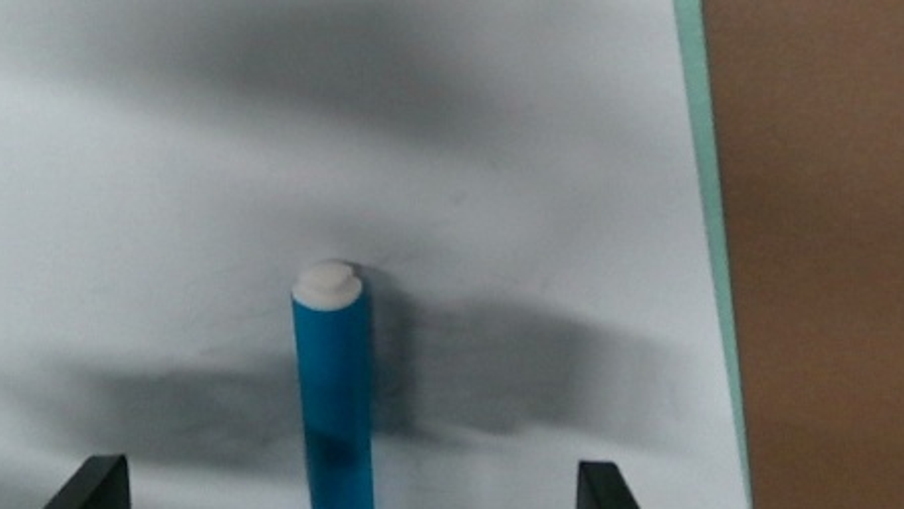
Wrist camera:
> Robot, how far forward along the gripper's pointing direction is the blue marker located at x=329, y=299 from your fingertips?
1 centimeter.
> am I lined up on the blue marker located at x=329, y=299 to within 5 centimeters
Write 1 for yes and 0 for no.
1
